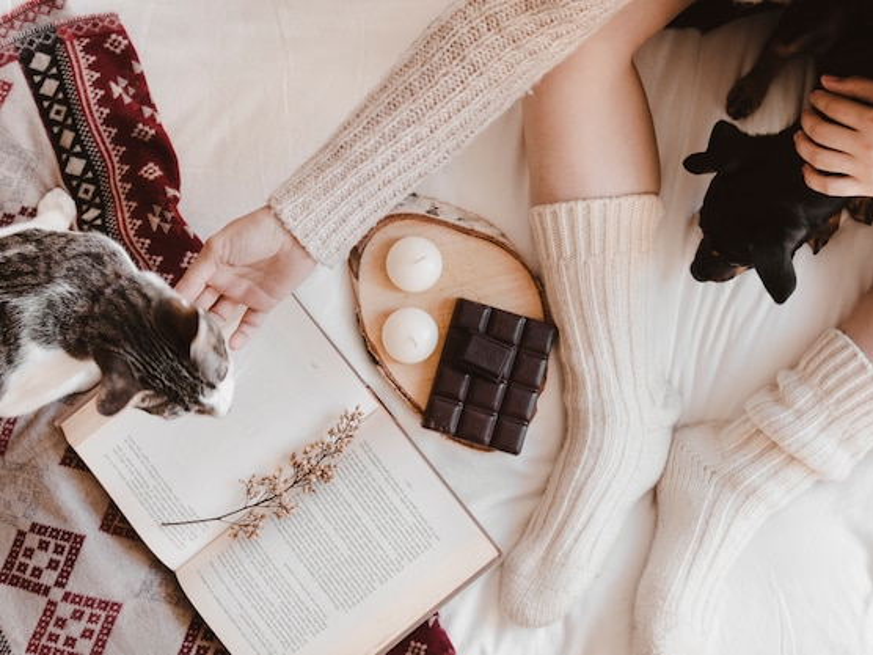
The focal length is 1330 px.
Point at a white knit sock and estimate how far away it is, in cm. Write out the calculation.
Location: (592, 399)
Endpoints: (561, 616), (617, 198)
Size in the image = sqrt((617 - 561)^2 + (616 - 198)^2) = 422 px
True size: about 32.8 cm
Distance = focal length * true size / size in the image = 1330 * 32.8 / 422 = 103.4 cm
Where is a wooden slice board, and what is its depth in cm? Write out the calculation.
Location: (459, 278)
Endpoints: (363, 336), (503, 236)
Size in the image = sqrt((503 - 363)^2 + (336 - 236)^2) = 172 px
True size: about 13.9 cm
Distance = focal length * true size / size in the image = 1330 * 13.9 / 172 = 107.5 cm
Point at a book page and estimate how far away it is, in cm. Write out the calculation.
Location: (228, 443)
Endpoints: (118, 503), (341, 358)
Size in the image = sqrt((341 - 118)^2 + (503 - 358)^2) = 266 px
True size: about 20.6 cm
Distance = focal length * true size / size in the image = 1330 * 20.6 / 266 = 103.0 cm
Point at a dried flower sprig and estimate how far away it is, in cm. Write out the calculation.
Location: (288, 481)
Endpoints: (164, 525), (363, 418)
Size in the image = sqrt((363 - 164)^2 + (525 - 418)^2) = 226 px
True size: about 17.4 cm
Distance = focal length * true size / size in the image = 1330 * 17.4 / 226 = 102.4 cm
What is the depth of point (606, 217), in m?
1.016
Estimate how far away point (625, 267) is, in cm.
103.1
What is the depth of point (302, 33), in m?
1.108
